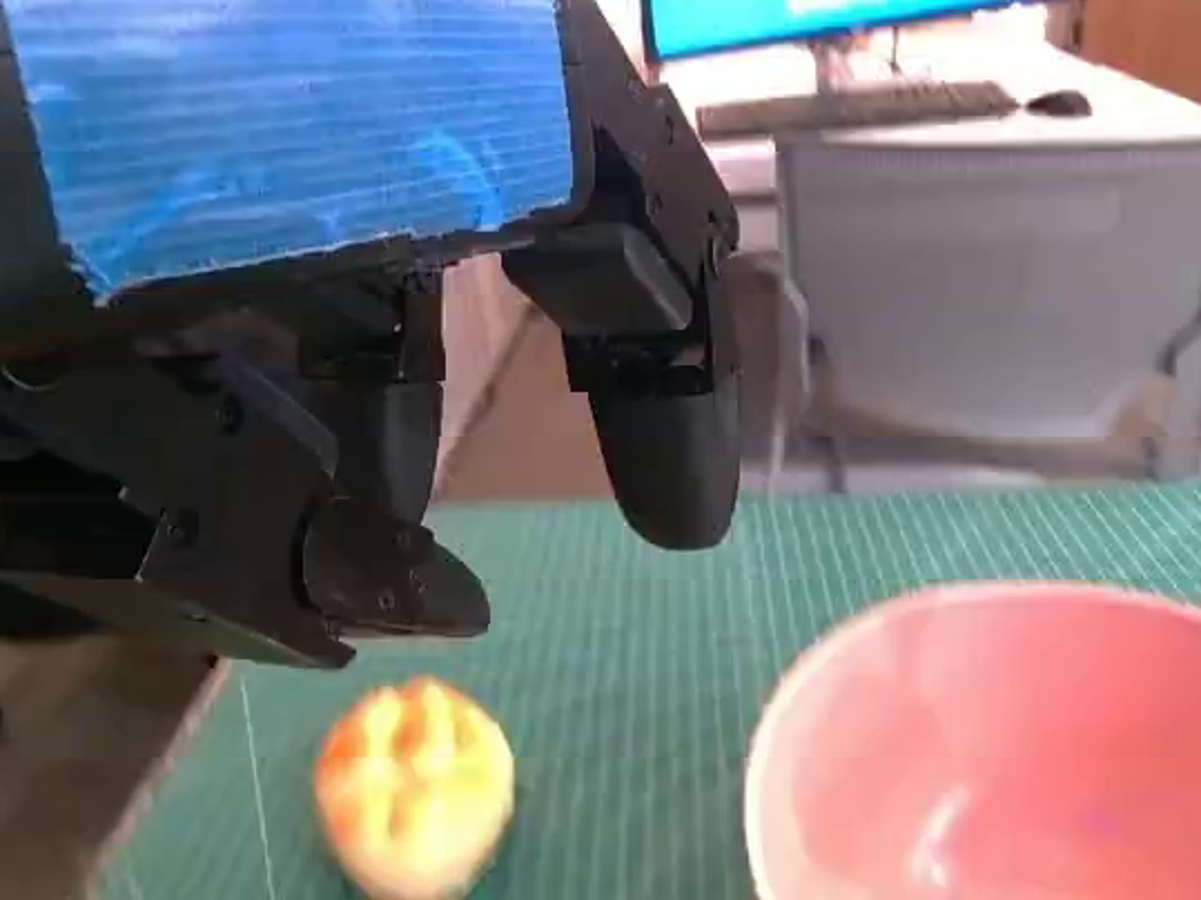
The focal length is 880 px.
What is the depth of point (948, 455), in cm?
112.4
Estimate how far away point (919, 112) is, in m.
1.094
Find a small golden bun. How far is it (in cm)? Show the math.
Position in the image: (413, 783)
Endpoints: (315, 788), (513, 788)
Span in pixels = 513 − 315 = 198 px
Real span ≈ 7.3 cm
Depth = focal length × real span / span in pixels = 880 × 7.3 / 198 = 32.4 cm
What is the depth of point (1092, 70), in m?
1.240
